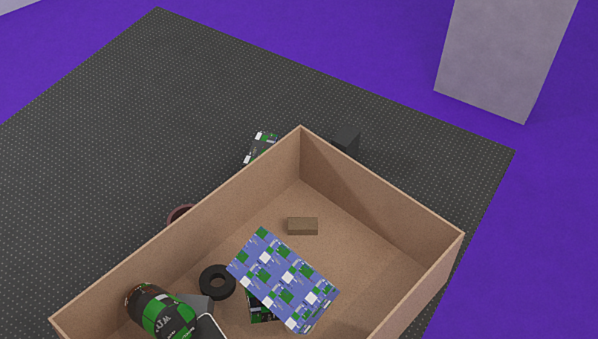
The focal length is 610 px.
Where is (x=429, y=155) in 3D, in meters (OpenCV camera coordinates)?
(0.308, -0.034, 1.447)

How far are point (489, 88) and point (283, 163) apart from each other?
157.7cm

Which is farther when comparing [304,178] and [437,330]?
[437,330]

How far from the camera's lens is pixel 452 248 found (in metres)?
1.082

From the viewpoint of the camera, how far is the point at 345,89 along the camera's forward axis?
1593 millimetres

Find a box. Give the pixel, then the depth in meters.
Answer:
(347,140), 1.366 meters

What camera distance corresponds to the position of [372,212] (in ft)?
4.132

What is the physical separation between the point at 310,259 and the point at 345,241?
8.6 cm

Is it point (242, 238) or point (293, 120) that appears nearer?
point (242, 238)

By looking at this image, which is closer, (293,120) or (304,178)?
(304,178)

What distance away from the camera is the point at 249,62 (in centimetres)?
165.8

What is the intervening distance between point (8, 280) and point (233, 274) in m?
0.506

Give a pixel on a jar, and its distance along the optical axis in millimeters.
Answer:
[161,314], 965 millimeters

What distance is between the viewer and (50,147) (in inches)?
56.85

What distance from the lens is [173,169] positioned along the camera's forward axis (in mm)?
1405

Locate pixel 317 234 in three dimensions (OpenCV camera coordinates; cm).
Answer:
(3.9, 13.7, 128.5)

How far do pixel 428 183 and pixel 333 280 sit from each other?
0.341 m

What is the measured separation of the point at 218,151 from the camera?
56.86 inches

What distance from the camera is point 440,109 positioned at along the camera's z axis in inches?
105.40
